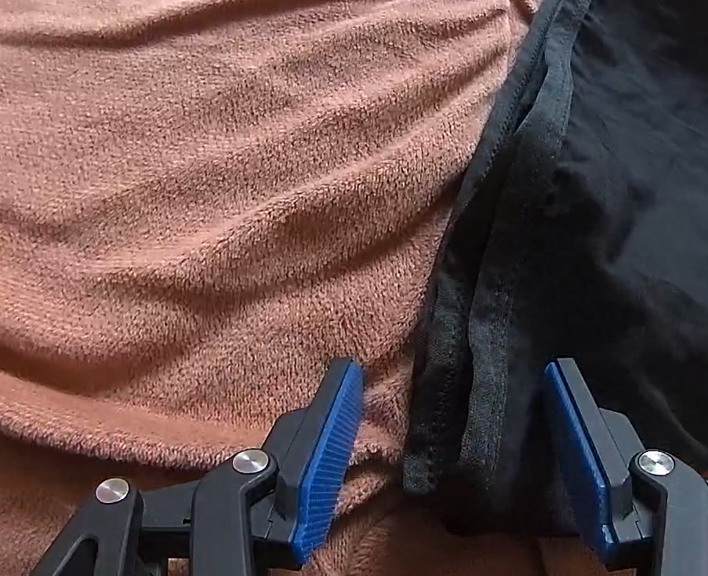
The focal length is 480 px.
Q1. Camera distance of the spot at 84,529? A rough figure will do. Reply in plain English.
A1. Looking through the camera, the spot at 84,529 is about 0.06 meters away.

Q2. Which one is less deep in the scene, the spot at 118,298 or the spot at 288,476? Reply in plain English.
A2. Of the spot at 118,298 and the spot at 288,476, the shallower in depth is the spot at 288,476.

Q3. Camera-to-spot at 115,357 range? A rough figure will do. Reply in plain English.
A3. The camera is separated from the spot at 115,357 by 0.11 meters.

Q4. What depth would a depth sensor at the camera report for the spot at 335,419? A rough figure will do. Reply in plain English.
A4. By my estimate, the spot at 335,419 is 0.09 meters from the camera.

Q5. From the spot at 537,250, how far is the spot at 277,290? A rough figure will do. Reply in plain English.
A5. A straight line from the spot at 537,250 to the spot at 277,290 would be 0.07 meters long.

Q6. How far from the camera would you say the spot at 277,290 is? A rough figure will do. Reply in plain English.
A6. By my estimate, the spot at 277,290 is 0.12 meters from the camera.

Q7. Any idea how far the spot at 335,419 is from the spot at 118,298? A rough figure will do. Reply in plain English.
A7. From the spot at 335,419 to the spot at 118,298 it is 0.06 meters.

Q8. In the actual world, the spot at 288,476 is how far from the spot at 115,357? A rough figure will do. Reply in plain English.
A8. In the real scene, the spot at 288,476 and the spot at 115,357 are separated by 0.06 meters, point to point.

